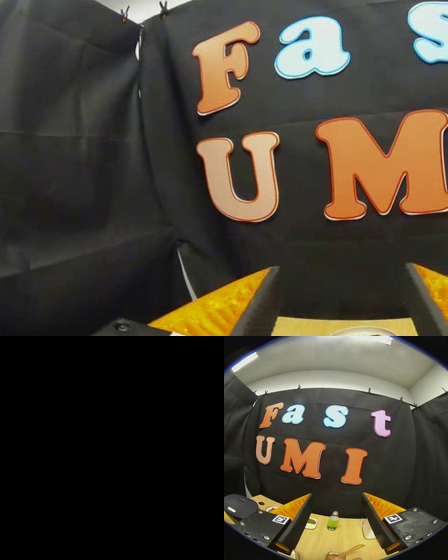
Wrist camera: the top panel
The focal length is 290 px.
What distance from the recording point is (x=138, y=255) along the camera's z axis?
3.262 feet

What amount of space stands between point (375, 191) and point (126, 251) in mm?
857

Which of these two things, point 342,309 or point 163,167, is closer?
point 342,309

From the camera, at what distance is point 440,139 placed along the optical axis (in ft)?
1.858

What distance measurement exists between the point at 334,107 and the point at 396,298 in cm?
68.8

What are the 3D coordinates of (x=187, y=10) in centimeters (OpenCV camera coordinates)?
(-23.2, -76.1, 109.6)

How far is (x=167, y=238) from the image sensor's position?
3.757 feet

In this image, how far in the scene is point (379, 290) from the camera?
2.250 feet

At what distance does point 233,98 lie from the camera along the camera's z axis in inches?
37.44

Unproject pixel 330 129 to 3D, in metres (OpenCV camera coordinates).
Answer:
(0.296, -0.123, 0.750)

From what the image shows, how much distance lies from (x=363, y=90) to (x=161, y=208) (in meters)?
0.914

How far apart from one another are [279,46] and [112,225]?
2.909 feet

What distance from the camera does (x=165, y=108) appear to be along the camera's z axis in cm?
113.4

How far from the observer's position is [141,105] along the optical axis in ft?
3.867

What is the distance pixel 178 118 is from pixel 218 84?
23.8 cm

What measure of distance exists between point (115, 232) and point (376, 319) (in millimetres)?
912

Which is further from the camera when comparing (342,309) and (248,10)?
(248,10)

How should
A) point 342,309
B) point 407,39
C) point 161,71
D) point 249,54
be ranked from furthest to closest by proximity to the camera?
1. point 161,71
2. point 249,54
3. point 342,309
4. point 407,39

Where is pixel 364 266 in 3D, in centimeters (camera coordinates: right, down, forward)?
(38.2, 33.7, 71.3)

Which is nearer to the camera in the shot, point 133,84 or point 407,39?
point 407,39

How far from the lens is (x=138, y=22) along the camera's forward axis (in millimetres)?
1258

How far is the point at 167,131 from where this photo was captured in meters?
1.136

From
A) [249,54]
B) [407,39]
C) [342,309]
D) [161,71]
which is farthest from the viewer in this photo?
[161,71]
